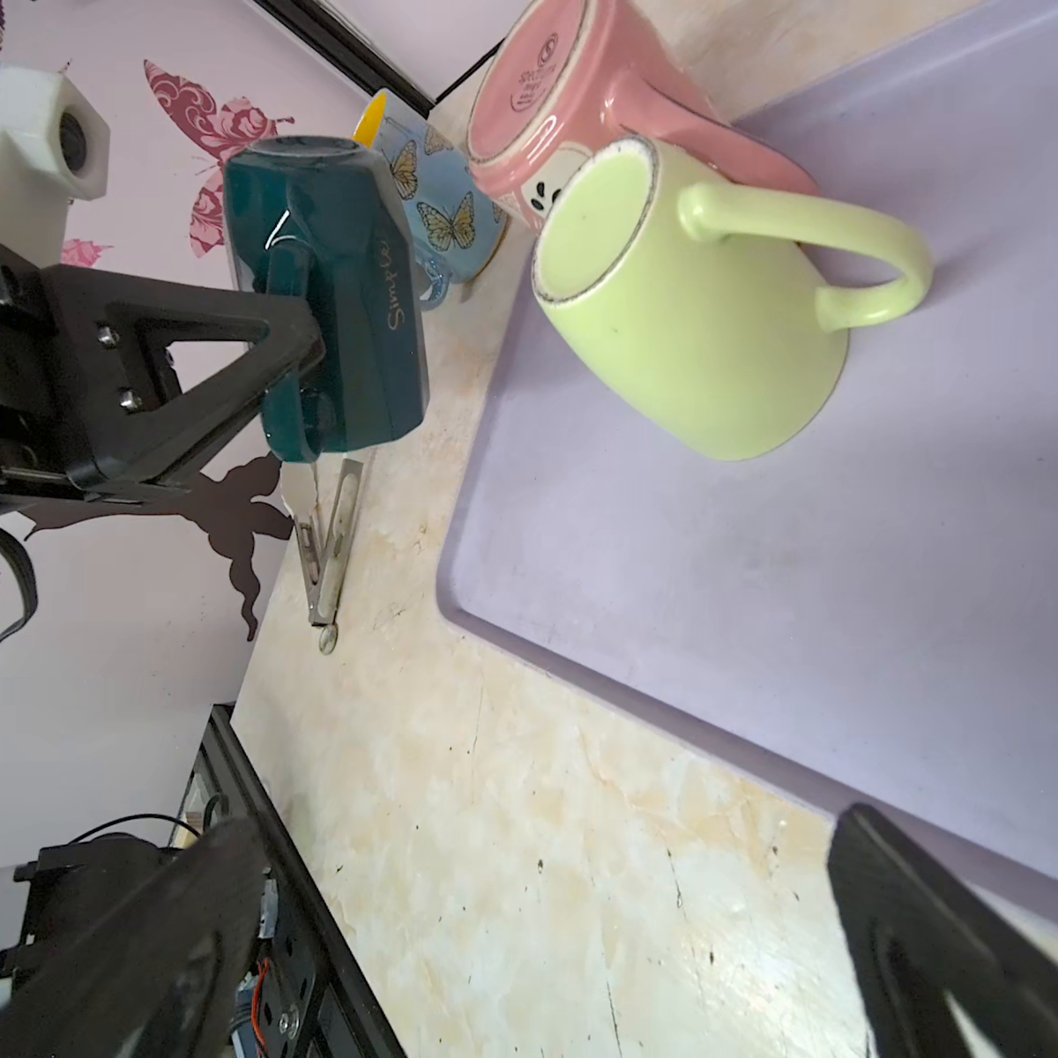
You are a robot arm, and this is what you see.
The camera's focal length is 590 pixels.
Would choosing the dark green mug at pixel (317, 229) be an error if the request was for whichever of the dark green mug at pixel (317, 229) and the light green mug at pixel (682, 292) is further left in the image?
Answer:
No.
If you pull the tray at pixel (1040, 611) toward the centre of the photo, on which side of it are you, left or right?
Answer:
Left.
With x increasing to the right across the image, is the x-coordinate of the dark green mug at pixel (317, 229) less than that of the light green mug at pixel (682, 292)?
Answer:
Yes.
